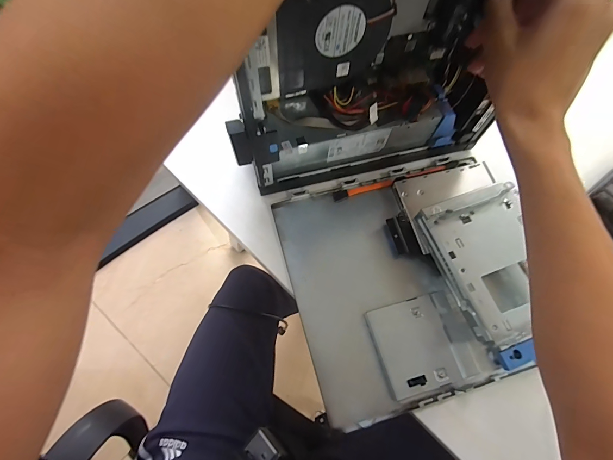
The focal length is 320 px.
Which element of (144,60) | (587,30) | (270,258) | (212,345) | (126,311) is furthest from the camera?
(126,311)

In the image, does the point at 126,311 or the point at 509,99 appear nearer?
the point at 509,99

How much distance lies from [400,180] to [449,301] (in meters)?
0.161

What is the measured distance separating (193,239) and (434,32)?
1.024 m

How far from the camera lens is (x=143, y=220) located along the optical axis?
1.127 m

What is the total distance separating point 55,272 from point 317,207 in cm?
33.1

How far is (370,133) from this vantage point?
0.385 meters

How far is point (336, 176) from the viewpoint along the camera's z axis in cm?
42.5

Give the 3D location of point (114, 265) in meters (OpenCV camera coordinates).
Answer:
(-0.669, 0.124, 1.106)

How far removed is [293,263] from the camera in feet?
1.269

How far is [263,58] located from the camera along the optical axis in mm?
255

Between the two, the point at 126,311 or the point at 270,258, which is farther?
the point at 126,311

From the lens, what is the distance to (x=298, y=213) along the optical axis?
412mm

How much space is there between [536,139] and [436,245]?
0.152 metres

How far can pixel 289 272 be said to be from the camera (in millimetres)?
381

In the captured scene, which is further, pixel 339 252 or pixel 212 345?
pixel 212 345

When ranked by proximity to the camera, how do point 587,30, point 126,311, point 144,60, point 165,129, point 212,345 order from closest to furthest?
point 144,60 < point 165,129 < point 587,30 < point 212,345 < point 126,311

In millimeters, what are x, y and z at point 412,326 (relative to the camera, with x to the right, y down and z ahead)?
(117, 107, 350)

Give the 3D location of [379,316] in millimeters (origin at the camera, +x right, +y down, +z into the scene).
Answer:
(83, 99, 360)

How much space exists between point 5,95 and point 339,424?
356 mm

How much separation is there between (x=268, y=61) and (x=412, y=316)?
0.293 metres

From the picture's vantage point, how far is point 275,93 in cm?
29.3

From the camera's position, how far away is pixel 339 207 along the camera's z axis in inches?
16.46
